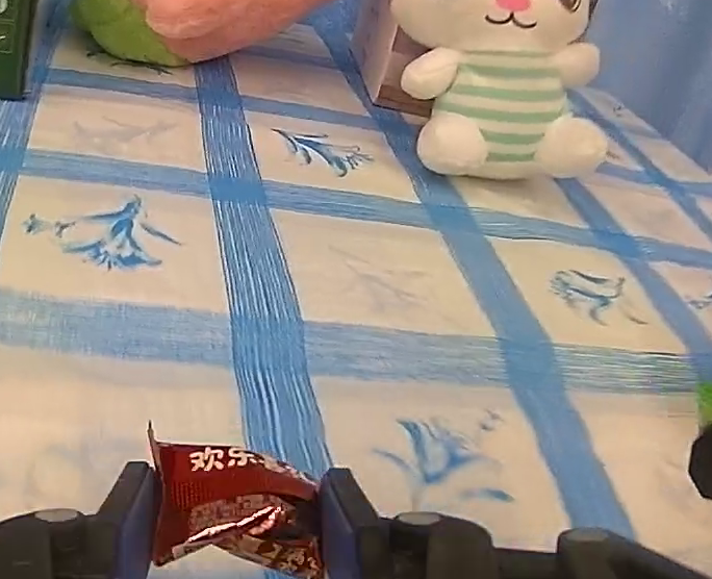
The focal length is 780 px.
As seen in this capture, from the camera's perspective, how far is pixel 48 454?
0.730 feet

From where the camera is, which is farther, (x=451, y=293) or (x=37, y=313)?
(x=451, y=293)

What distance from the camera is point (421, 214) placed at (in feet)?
1.370

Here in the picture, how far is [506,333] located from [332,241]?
0.302ft

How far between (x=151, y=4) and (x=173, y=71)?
8.1 cm

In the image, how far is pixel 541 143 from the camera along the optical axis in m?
0.454

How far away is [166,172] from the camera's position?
1.227 feet

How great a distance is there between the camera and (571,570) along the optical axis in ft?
0.298

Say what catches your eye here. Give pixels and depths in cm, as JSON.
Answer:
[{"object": "white bunny plush", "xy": [503, 32], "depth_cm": 42.8}, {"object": "blue checked tablecloth", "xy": [55, 313], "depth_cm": 27.1}, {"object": "red-wrapped candy", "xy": [237, 506], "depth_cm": 14.7}]

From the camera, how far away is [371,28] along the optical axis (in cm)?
55.6

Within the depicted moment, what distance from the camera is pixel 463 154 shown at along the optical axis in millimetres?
436

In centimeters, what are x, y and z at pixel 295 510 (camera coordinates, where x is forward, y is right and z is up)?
(14.8, -1.1, -4.3)

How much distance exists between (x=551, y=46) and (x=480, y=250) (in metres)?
0.138

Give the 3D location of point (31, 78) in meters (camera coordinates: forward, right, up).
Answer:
(0.418, -0.188, 0.126)

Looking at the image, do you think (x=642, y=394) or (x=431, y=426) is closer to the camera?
(x=431, y=426)

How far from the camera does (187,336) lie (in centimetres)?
28.5

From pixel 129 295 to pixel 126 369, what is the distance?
0.041m
